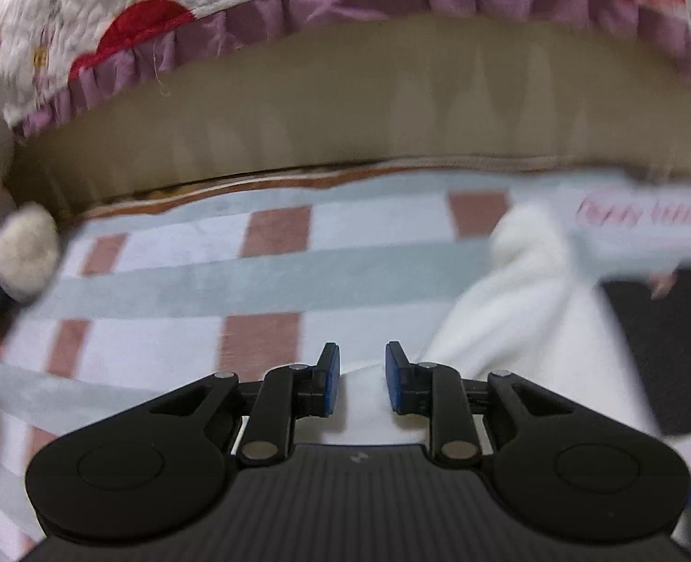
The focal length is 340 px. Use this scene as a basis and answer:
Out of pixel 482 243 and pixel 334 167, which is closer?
pixel 482 243

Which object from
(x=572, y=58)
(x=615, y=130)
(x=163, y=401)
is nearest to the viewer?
(x=163, y=401)

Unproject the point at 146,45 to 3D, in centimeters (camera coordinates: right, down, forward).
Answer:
(-20.8, -24.0, 24.3)

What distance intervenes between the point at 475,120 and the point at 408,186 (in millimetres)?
105

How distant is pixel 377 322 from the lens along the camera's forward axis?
9.74 inches

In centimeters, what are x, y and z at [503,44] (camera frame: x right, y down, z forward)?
(14.7, -22.1, 23.7)

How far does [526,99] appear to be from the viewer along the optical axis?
0.278 meters

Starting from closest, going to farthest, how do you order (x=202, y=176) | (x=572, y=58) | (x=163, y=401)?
(x=163, y=401), (x=572, y=58), (x=202, y=176)

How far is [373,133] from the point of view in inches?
13.38

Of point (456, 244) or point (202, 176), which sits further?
point (202, 176)

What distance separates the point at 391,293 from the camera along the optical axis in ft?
0.853

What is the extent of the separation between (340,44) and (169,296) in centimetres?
28.3

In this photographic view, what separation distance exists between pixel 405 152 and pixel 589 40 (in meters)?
0.245

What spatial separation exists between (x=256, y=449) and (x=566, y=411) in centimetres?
7.4

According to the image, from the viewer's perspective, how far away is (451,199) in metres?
0.311

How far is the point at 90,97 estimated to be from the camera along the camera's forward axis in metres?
0.282

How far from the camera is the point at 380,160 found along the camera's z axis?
1.181 feet

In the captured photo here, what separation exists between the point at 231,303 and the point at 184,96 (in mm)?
240

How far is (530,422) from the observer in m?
0.065

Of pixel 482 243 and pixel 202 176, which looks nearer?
pixel 482 243

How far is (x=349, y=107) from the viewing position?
1.044ft

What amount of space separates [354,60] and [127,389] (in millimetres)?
359

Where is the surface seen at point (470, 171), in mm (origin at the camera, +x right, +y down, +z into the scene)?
(132, -116, 331)
